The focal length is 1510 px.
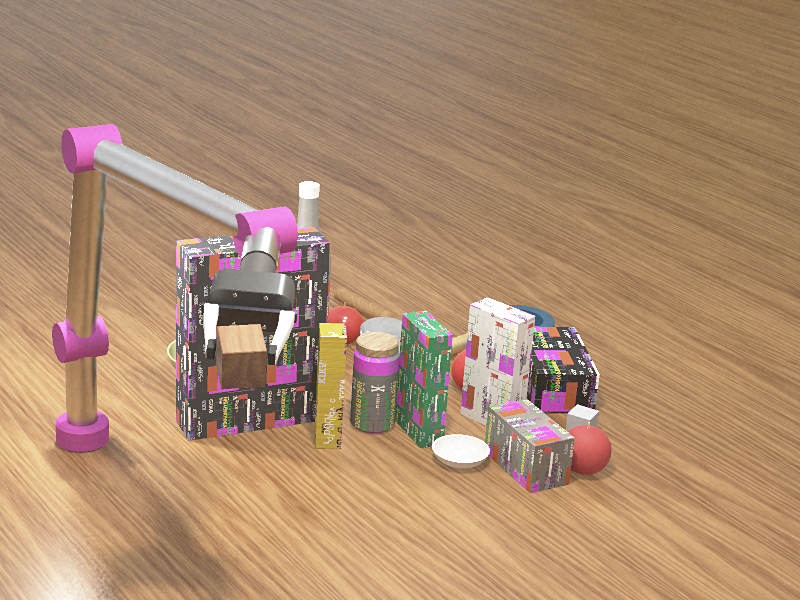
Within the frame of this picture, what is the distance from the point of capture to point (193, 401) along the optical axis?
211.7cm

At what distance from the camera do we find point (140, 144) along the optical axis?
334.4 centimetres

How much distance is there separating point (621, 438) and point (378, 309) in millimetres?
514

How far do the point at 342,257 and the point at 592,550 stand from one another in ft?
3.34

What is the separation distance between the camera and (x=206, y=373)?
2.11 m

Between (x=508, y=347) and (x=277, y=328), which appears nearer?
(x=277, y=328)

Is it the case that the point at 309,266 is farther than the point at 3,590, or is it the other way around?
the point at 309,266

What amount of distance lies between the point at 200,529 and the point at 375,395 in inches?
13.95

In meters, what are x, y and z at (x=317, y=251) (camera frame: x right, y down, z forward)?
(-0.115, -0.067, 2.104)

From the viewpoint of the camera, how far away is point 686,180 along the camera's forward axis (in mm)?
3352

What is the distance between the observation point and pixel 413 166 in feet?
10.90

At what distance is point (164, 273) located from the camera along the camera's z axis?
8.814ft

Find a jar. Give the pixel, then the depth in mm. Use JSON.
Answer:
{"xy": [375, 382], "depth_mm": 2153}

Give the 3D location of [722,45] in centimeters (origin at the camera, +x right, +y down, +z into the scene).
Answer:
(97.1, -76.6, 455.9)

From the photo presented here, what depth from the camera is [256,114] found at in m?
3.61

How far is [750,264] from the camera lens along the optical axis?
290.7 centimetres

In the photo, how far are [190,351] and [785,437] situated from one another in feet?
2.93
